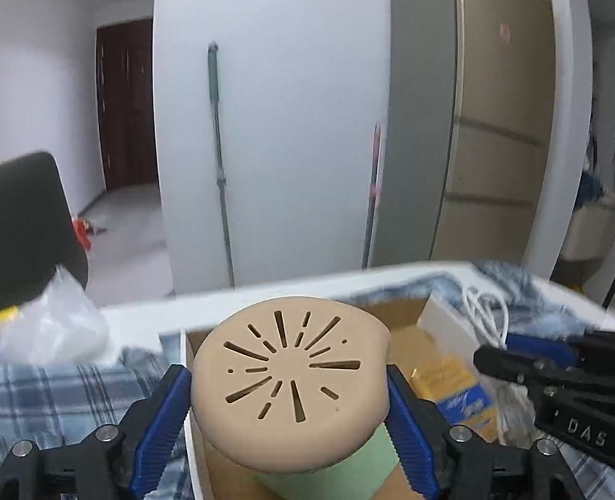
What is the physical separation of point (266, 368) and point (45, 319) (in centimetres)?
24.3

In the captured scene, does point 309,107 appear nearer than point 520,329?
No

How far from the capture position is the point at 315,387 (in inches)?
3.81

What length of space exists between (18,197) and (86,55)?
3.213 metres

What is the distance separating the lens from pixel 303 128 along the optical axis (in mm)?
1233

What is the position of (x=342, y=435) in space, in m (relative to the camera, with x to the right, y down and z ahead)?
(0.011, 0.055, 0.083)

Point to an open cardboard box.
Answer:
[201,459]

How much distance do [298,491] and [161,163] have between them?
123.7 centimetres

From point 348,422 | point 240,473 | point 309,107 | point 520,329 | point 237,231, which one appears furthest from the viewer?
point 237,231

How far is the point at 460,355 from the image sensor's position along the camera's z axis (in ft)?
0.863

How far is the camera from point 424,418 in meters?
0.078

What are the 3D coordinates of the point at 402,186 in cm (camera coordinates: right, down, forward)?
(38.2, -26.1, 123.7)

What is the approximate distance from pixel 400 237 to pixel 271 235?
1.812ft

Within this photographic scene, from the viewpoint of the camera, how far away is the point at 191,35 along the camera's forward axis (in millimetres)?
953

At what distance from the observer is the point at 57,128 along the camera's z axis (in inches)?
81.75

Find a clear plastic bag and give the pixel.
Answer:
[50, 324]

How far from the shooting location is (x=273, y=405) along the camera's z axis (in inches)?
3.58

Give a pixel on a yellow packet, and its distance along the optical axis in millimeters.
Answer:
[456,392], 218 millimeters

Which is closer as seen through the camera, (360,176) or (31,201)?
(31,201)

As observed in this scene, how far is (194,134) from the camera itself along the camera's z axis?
1.128 meters
